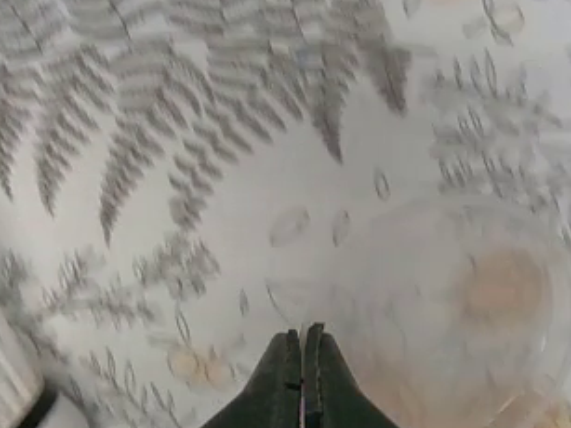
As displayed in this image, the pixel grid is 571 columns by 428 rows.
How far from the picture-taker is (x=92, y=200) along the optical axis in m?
0.199

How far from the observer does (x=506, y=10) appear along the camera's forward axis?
0.558 ft

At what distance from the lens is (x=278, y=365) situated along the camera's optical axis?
121mm

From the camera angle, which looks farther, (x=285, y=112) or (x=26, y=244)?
(x=26, y=244)

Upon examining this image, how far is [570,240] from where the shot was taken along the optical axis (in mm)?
175

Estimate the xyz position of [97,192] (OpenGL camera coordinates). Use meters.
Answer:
(-0.050, 0.006, -0.199)

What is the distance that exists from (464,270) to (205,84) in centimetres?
8.0

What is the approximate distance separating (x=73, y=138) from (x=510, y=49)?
114mm

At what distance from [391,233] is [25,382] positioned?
4.09 inches

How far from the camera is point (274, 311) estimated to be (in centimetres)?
19.4

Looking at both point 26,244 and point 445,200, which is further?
point 26,244

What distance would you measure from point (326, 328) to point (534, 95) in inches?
3.06

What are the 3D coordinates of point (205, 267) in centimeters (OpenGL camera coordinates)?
(-2.1, -1.4, -19.6)

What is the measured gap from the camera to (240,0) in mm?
182

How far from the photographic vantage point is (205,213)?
19.3 cm

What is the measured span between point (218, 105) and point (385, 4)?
4.8cm

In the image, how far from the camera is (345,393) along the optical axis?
0.106 meters

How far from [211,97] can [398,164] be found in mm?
50

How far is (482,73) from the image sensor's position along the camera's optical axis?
17.4 centimetres

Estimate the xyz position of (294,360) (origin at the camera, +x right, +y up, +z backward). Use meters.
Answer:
(0.002, -0.025, -0.125)

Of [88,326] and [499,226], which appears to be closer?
[499,226]
